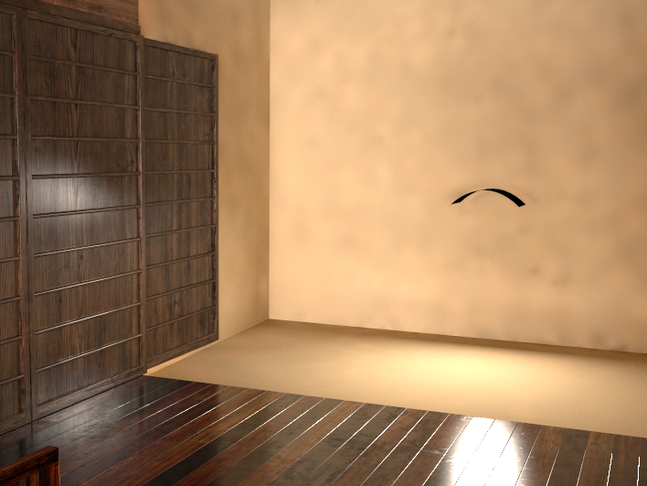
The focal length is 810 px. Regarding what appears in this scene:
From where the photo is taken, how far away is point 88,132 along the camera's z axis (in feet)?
14.4

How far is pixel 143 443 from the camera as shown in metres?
3.80

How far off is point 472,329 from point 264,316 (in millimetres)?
1686

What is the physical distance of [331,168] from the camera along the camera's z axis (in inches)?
248

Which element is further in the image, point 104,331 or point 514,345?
point 514,345

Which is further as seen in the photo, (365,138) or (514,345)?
(365,138)

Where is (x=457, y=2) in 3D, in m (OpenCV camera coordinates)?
(0.97, -1.74, 5.79)

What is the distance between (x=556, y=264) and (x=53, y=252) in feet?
11.1

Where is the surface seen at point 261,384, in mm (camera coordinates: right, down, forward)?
(-366, 847, 4894)

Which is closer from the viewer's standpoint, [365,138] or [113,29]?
[113,29]

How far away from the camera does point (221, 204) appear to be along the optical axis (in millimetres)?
5836

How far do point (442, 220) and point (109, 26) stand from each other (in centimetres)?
276

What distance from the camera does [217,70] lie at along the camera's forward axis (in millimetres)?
5619

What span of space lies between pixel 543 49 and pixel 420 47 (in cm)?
90

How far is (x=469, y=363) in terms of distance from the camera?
5309 mm

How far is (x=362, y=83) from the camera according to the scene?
614 cm

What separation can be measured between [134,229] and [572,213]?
2976mm

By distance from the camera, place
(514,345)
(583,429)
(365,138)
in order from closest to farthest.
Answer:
(583,429)
(514,345)
(365,138)

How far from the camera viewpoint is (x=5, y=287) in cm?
391

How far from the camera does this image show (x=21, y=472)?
224 centimetres

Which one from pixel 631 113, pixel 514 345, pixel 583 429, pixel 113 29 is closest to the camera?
pixel 583 429

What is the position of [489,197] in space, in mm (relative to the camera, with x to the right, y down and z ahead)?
(1210, -333, 5847)

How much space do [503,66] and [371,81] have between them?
100cm
